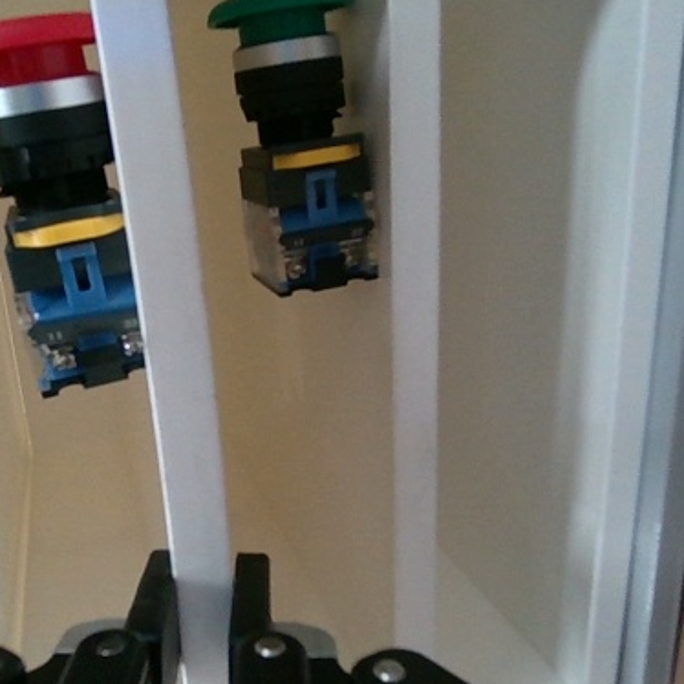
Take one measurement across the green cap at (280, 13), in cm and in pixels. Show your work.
True size ≈ 3.6 cm
Edge pixels: (209, 26), (349, 2)
Size in pixels = √((349 − 209)² + (26 − 2)²) = 142 px
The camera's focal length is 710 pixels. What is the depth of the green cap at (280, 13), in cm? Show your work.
Depth = focal length × true size ÷ size in pixels = 710 × 3.6 ÷ 142 = 18.0 cm
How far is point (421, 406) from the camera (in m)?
0.183
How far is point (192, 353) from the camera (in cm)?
13.1
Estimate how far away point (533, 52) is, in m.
0.219
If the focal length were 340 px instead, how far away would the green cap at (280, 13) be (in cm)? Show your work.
Depth = focal length × true size ÷ size in pixels = 340 × 3.6 ÷ 142 = 8.6 cm
